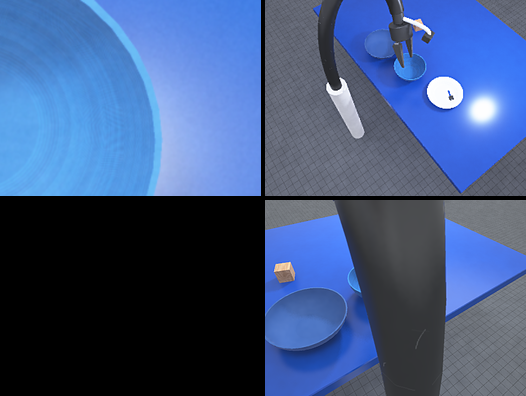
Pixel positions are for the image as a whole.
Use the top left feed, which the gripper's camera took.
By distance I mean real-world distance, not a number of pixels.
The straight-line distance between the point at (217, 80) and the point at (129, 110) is 6.9 centimetres.
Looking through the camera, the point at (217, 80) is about 29.6 centimetres away.
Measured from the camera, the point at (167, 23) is 28.4 centimetres away.
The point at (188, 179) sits 30.0 centimetres from the camera.
